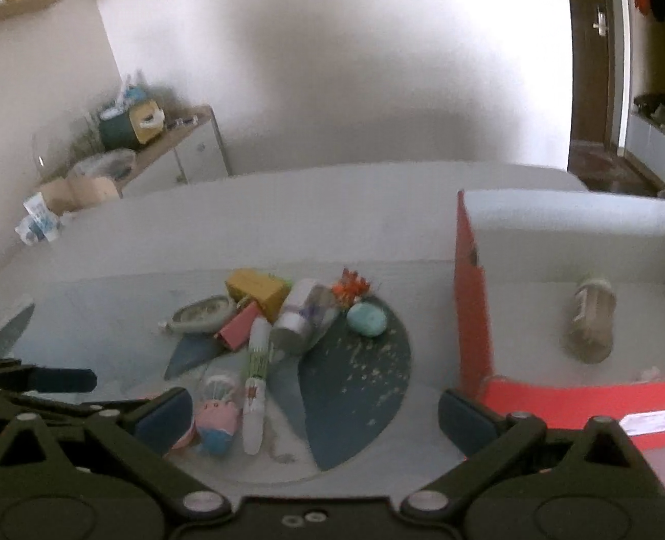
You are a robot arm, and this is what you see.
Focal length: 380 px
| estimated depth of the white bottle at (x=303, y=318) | 31.4 cm |
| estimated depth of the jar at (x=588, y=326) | 25.3 cm |
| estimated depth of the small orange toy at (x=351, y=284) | 36.6 cm |
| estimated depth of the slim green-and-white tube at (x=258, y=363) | 31.3 cm |
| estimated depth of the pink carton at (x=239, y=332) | 33.9 cm |
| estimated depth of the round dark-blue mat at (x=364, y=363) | 31.0 cm |
